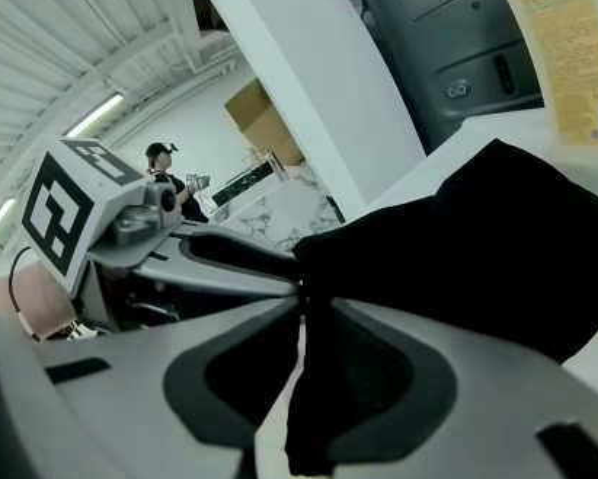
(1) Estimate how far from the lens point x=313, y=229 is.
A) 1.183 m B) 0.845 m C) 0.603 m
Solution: B
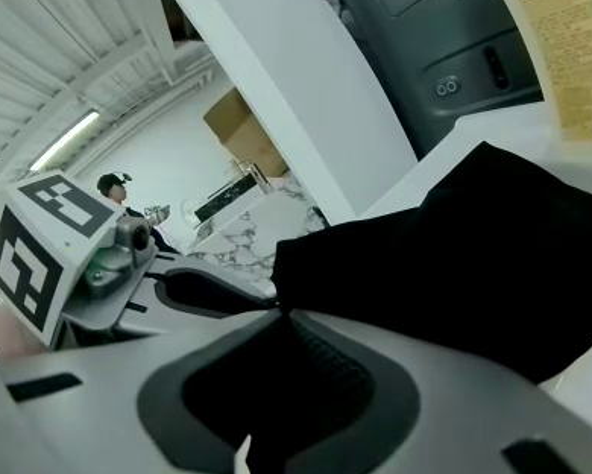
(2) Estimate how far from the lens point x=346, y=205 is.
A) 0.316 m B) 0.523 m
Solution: B
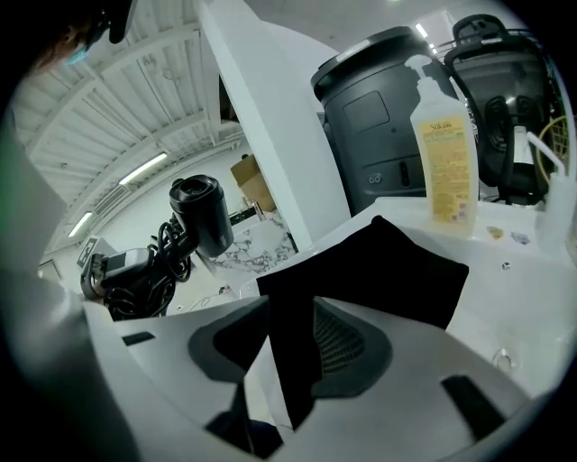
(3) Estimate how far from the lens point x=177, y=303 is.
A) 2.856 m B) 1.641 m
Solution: B
